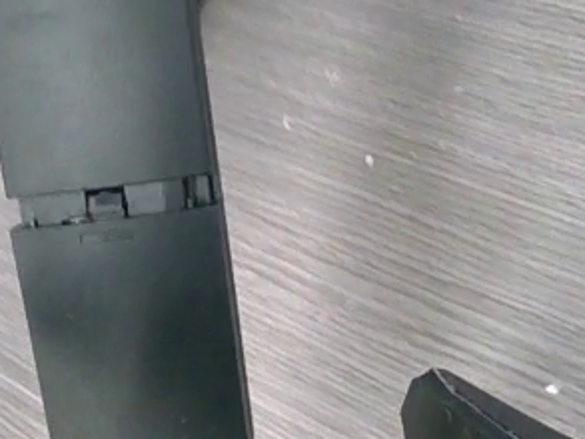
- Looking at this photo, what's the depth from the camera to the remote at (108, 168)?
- 0.145 m.
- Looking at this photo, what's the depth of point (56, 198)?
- 0.149 m.
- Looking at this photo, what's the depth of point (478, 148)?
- 0.292 m.
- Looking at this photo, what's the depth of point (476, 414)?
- 0.121 m.
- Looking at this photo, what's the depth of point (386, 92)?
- 0.305 m.
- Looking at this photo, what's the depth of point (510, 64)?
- 0.290 m.
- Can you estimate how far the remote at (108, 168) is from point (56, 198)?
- 0.012 m.
